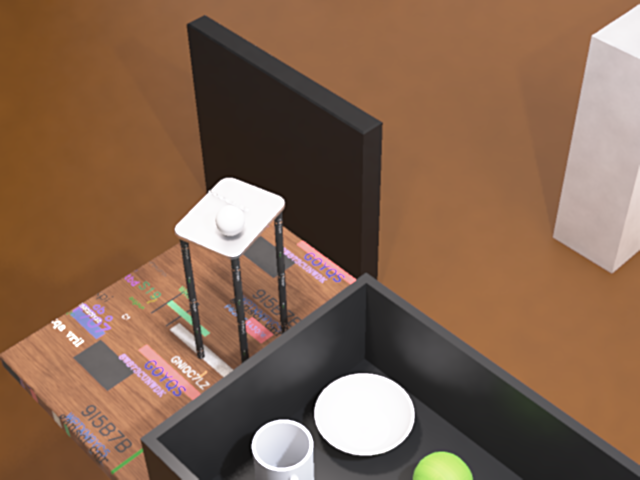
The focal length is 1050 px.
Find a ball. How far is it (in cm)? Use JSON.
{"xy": [230, 220], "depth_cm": 137.8}
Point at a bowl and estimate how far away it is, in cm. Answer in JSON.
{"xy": [364, 414], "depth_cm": 151.3}
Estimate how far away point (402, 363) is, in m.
1.516
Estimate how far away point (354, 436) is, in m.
1.486
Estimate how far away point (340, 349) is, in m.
1.521
